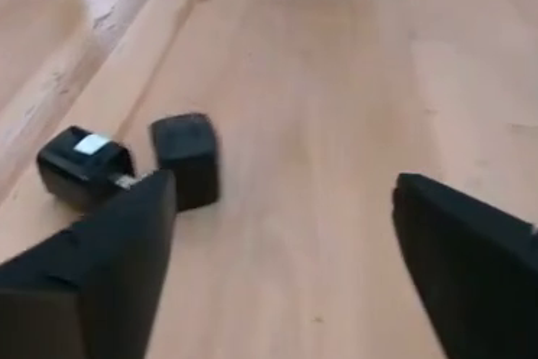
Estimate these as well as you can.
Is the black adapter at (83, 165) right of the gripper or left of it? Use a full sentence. The black adapter at (83, 165) is positioned to the gripper's left.
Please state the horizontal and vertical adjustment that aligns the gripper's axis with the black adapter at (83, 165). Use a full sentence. Aligning the claw with the black adapter at (83, 165) in the gripper's own frame takes 8.3 centimeters left and 4.7 centimeters down.
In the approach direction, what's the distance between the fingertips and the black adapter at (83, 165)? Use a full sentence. The forward distance from the fingertips along the gripper's pointing direction to the black adapter at (83, 165) is 10.5 centimeters.
